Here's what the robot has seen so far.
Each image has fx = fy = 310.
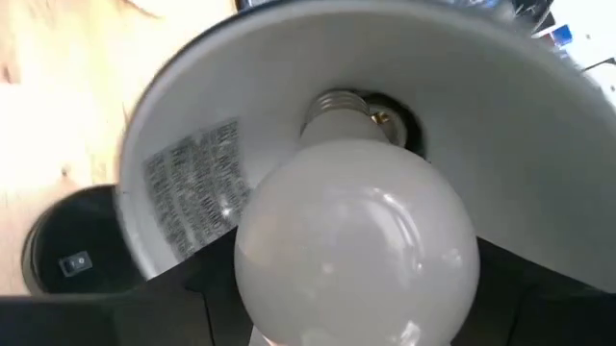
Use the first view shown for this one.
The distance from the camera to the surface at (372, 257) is 6.3 centimeters.
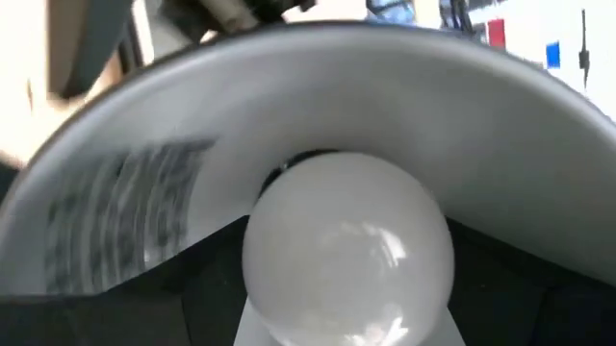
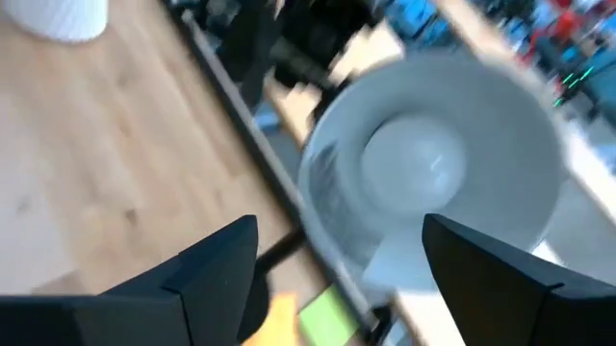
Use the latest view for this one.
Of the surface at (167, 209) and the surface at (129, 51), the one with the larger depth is the surface at (129, 51).
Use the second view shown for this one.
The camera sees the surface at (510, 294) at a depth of 6.6 centimeters.
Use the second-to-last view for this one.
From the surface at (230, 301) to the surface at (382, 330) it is 3.9 centimeters.
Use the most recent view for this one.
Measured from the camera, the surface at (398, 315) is 56.8 centimeters away.
